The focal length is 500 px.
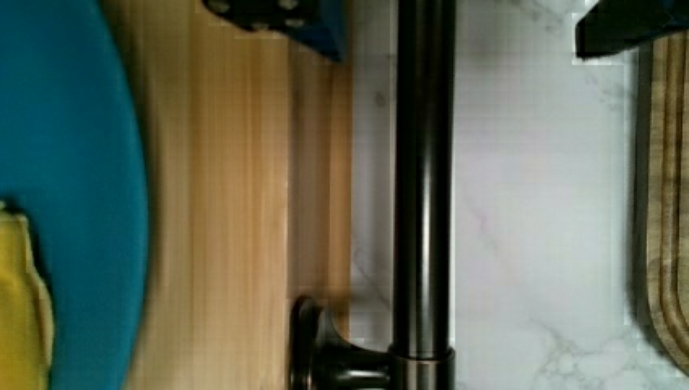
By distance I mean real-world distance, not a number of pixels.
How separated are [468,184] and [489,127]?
31 mm

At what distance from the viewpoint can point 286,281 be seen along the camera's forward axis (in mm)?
146

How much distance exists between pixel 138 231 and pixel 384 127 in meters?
0.16

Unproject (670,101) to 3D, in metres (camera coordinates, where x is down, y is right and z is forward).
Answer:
(-0.041, 0.148, 0.234)

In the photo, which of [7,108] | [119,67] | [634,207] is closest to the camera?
[119,67]

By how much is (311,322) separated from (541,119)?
157 mm

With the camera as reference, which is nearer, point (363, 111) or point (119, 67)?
point (119, 67)

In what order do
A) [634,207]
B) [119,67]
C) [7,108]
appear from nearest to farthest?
[119,67]
[7,108]
[634,207]

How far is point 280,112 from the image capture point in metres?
0.14

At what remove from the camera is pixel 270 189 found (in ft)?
0.48

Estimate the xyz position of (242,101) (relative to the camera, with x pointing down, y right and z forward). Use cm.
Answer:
(-2.6, -3.2, 14.6)

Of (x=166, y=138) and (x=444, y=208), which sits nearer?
(x=166, y=138)

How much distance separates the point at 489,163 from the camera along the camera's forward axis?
0.26 meters

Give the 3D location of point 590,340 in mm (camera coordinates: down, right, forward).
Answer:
(77, 121, 256)

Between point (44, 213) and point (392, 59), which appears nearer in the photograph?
point (44, 213)

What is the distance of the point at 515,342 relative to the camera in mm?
262

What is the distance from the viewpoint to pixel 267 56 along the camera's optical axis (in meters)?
0.14

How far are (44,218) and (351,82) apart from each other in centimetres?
16.2

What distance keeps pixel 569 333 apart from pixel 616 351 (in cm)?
2.4

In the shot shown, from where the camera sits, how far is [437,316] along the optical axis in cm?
18.1

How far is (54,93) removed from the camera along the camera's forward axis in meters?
0.15

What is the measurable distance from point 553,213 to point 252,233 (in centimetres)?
17.1

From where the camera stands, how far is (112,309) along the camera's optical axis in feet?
0.45
